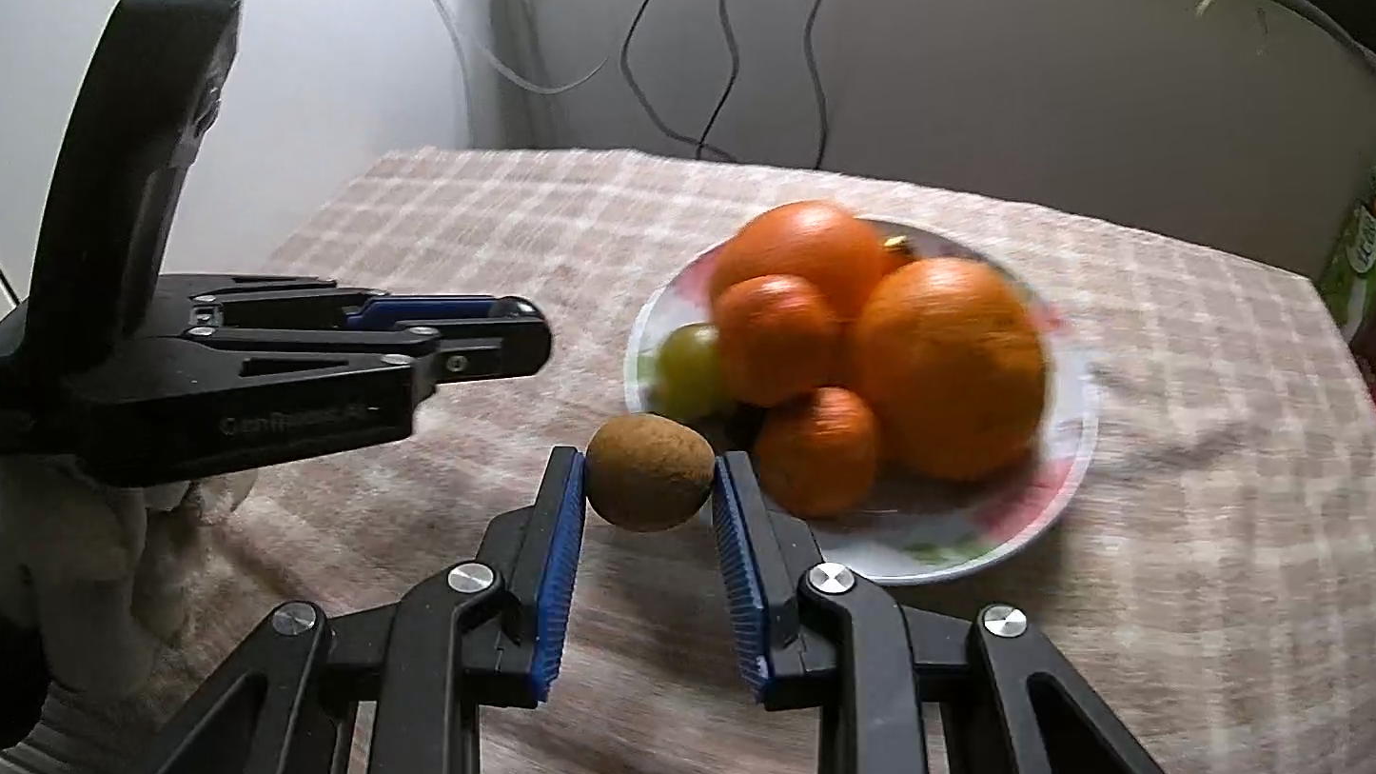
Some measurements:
Would a 1cm slot accommodate the kiwi located at 646,463 widthwise? No.
How far does the flowered plate located at 921,531 sit from the kiwi located at 646,463 (centimeters)? Approximately 10.1cm.
Work out how far the kiwi located at 646,463 is from the camera's viewpoint. In centimeters, please. Approximately 11.2cm.
